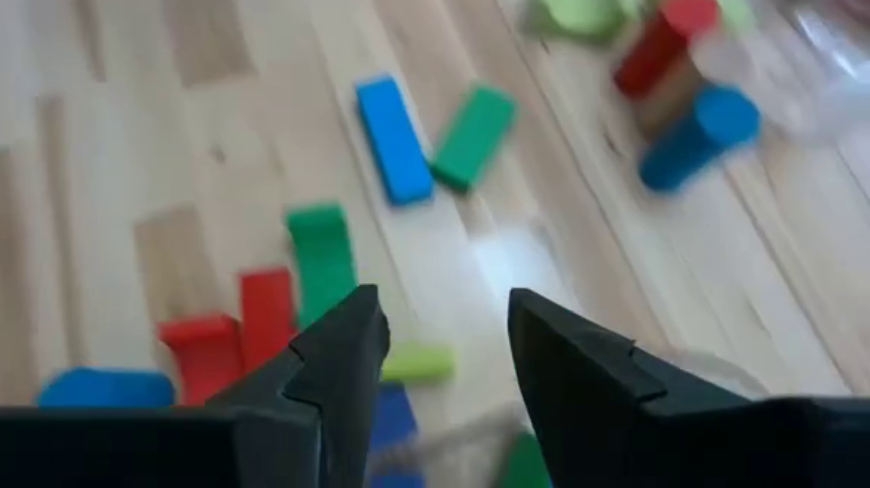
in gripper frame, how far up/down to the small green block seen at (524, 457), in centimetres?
12.7 centimetres down

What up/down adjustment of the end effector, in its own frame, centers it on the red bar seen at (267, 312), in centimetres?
6.9 centimetres down

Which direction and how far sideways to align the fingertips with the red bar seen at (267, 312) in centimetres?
7.8 centimetres left

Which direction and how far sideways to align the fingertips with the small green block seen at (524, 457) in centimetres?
4.7 centimetres right

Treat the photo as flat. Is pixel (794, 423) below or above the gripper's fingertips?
below

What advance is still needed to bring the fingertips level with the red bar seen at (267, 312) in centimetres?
11.2 centimetres

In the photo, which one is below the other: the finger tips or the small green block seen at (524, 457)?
the small green block seen at (524, 457)

